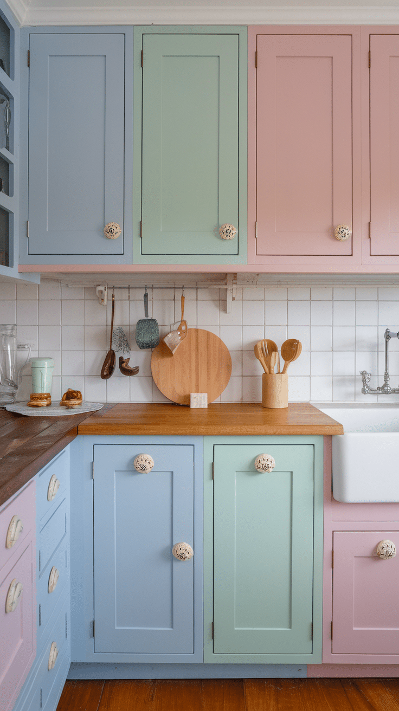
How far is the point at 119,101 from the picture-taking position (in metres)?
1.62

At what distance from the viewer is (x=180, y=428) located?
144cm

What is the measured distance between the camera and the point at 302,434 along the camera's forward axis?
1.45 m

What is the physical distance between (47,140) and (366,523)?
1.82m

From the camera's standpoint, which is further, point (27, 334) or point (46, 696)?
point (27, 334)

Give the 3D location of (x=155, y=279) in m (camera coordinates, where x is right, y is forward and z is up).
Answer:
(-0.20, 1.94, 0.34)

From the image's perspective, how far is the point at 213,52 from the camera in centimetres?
162

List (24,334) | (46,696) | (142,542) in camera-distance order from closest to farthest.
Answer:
(46,696)
(142,542)
(24,334)

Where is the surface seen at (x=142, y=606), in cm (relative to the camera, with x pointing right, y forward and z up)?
(-20, 147, -86)

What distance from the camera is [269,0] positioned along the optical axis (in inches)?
62.7

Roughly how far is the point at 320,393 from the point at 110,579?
3.87 feet

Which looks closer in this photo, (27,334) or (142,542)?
(142,542)

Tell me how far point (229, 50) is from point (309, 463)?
1553 millimetres

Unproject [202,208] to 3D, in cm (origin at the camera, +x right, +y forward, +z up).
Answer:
(1, 164, 56)

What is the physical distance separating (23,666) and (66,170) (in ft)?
5.16

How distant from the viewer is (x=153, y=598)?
147 cm

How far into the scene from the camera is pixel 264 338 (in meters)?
1.96

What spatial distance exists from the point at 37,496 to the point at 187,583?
0.65 meters

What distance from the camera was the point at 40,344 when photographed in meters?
1.99

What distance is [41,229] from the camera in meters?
1.64

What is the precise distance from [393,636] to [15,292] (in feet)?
6.67

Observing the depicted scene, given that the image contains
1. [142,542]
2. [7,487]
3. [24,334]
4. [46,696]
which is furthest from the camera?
[24,334]

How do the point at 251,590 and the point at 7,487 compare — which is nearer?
the point at 7,487
